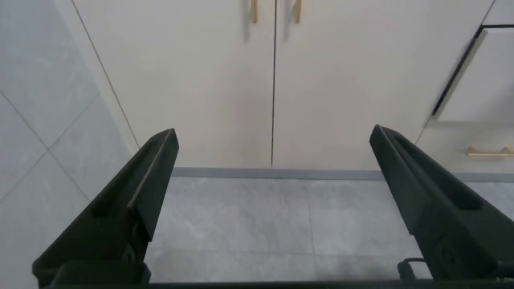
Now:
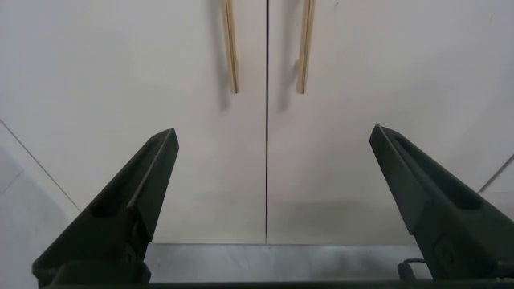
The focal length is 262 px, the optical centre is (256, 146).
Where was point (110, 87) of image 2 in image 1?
[177, 22]
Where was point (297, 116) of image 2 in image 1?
[294, 46]
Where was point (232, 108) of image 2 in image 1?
[252, 39]
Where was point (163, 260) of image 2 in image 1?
[189, 187]
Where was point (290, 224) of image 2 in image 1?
[290, 146]
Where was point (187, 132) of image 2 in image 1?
[222, 58]
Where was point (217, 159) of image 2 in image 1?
[240, 81]
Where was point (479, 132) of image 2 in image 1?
[417, 61]
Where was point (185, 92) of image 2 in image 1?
[224, 26]
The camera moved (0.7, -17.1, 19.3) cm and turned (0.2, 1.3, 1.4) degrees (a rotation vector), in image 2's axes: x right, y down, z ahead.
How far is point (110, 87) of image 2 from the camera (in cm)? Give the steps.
In image 1: (177, 22)
Lens distortion: small
With the camera's turn undone = (177, 22) rotated by (-0.2, -1.3, -1.4) degrees = (168, 24)
Disparity in y = 24 - 87 = -63 px
Pixels from centre = 24 - 146 = -122 px
Depth = (focal length · move down - pixels from centre · move ahead) / disparity = (262 · (-17.1) - (-122) · 19.3) / (-63) = (-4480.2 - (-2354.6)) / (-63) = -2125.6 / (-63) = 33.7 cm
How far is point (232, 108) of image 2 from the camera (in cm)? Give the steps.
In image 1: (252, 39)
Lens distortion: small
With the camera's turn undone = (252, 39) rotated by (-0.2, -1.3, -1.4) degrees = (243, 40)
Disparity in y = 40 - 108 = -68 px
Pixels from centre = 40 - 146 = -106 px
Depth = (focal length · move down - pixels from centre · move ahead) / disparity = (262 · (-17.1) - (-106) · 19.3) / (-68) = (-4480.2 - (-2045.8)) / (-68) = -2434.4 / (-68) = 35.8 cm
